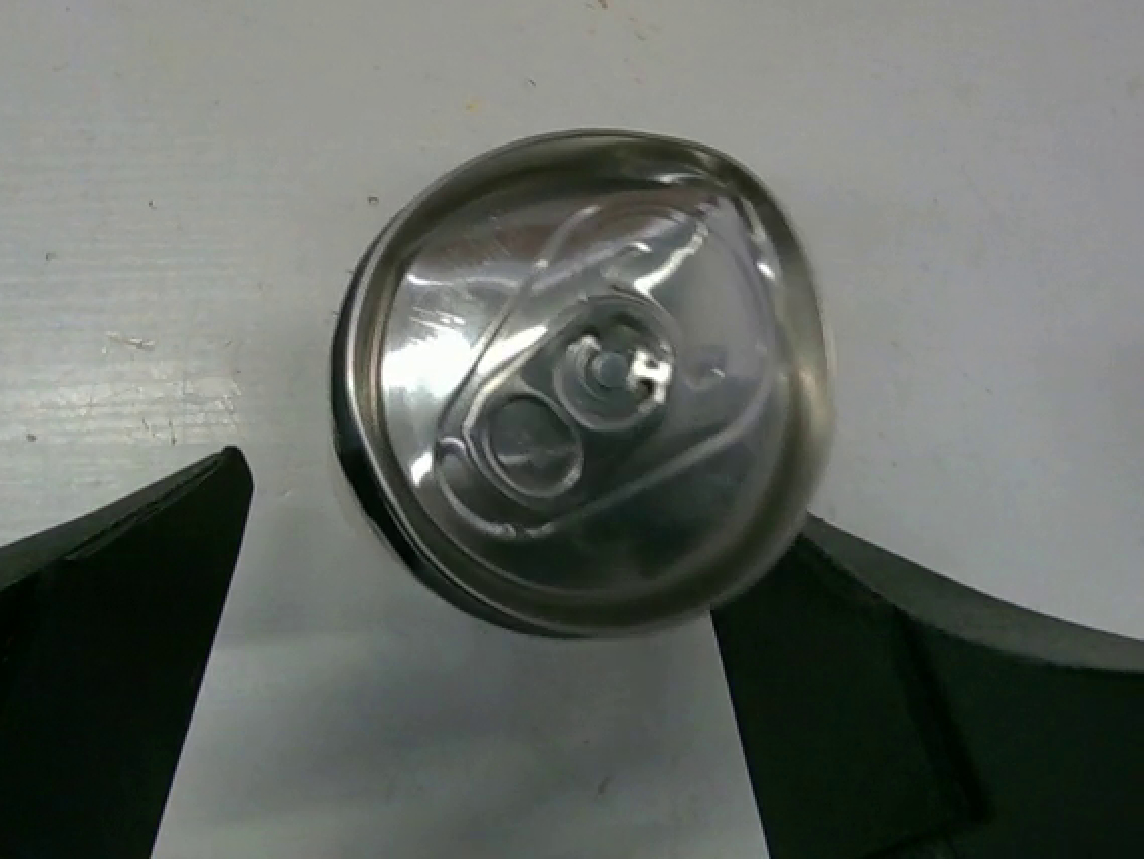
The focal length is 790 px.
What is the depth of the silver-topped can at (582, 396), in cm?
8.5
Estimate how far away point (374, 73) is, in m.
0.237
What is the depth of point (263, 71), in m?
0.230
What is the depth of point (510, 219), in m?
0.083
